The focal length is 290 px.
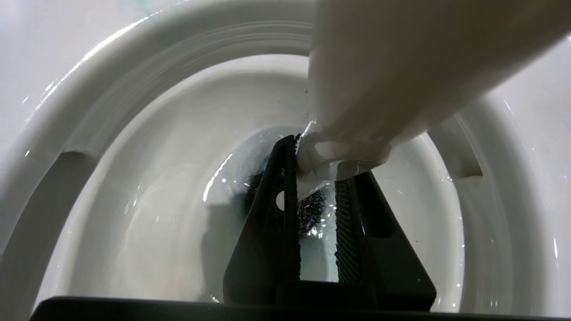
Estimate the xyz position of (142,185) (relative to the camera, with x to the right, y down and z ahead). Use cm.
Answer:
(-11.8, 2.0, 23.5)

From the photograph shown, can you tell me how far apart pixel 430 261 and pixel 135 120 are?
25.2cm

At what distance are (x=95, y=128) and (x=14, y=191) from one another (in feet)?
0.169

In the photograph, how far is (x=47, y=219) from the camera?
165 mm

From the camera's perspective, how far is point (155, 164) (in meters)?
0.237

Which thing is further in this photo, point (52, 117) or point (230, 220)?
point (230, 220)

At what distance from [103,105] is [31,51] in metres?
0.039

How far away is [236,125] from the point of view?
0.891ft

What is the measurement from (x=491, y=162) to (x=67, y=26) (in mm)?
257

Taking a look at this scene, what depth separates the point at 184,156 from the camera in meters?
0.254

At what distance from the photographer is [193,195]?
27.4 cm

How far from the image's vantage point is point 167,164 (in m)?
0.246

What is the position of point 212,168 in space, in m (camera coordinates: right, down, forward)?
(-0.073, 0.007, 0.281)

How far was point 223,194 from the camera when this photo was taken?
0.990 feet

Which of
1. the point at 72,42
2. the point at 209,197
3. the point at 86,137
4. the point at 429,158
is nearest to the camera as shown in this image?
the point at 72,42

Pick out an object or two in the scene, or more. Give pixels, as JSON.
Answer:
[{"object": "toilet brush", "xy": [352, 152]}]

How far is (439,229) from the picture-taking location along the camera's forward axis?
0.235 m

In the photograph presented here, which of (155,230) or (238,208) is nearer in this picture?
(155,230)
